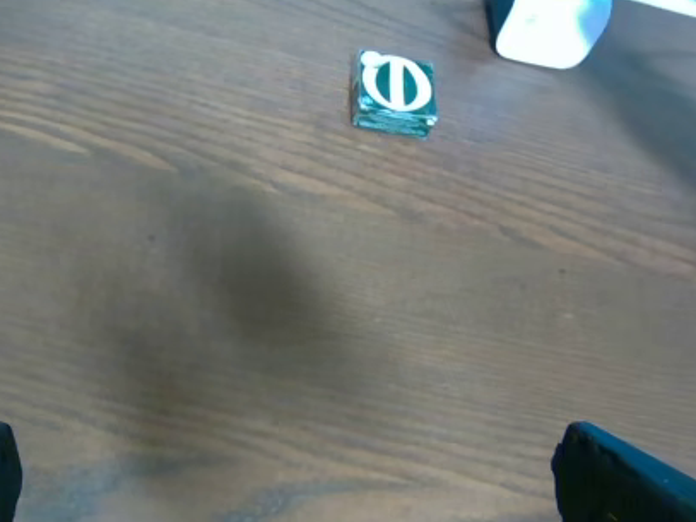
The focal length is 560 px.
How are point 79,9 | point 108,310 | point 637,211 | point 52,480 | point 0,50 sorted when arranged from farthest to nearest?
point 637,211 → point 79,9 → point 0,50 → point 108,310 → point 52,480

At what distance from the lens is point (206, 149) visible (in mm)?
389

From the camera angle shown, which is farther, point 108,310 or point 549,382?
point 549,382

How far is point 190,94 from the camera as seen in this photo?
0.407m

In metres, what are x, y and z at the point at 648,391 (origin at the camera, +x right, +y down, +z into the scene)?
(0.205, 0.090, 0.406)

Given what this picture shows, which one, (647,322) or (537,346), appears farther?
(647,322)

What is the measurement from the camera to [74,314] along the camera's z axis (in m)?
0.310

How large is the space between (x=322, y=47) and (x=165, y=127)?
16.1cm

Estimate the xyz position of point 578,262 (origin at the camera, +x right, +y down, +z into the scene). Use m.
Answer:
(0.172, 0.001, 0.441)

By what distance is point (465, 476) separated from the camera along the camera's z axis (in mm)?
339

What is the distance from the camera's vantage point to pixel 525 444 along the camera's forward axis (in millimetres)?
360

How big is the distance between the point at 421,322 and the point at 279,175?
14.3 centimetres

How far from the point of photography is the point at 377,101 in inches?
16.78

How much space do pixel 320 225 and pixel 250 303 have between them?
7.9 cm

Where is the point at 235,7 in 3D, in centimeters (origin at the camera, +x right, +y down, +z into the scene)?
(-9.7, -21.6, 46.3)

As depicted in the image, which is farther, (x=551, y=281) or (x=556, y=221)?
(x=556, y=221)

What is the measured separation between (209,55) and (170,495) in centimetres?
32.3

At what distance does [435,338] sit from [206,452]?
0.164 meters

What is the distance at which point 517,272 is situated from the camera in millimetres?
420

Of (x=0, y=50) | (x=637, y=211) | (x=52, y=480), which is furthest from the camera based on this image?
(x=637, y=211)

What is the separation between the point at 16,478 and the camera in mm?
92

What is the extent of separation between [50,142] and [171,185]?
3.44 inches

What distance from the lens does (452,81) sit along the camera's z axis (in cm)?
49.5
